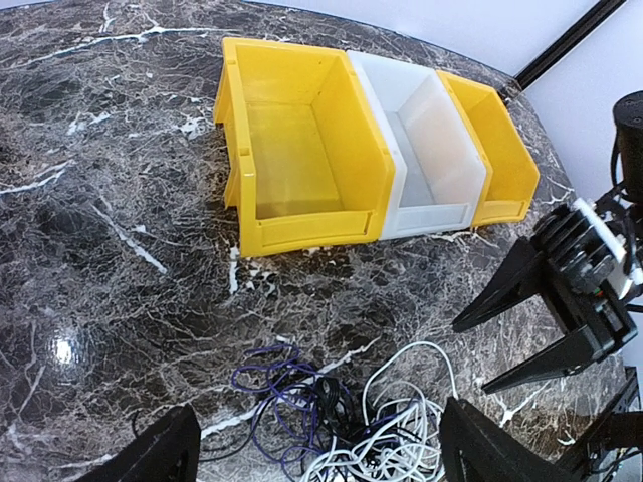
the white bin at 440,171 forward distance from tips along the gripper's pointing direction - 29.7 cm
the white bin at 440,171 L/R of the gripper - right
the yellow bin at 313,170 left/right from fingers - left 0.3 cm
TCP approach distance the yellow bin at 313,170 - 26.4 cm
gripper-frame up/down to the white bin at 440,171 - up 1.4 cm
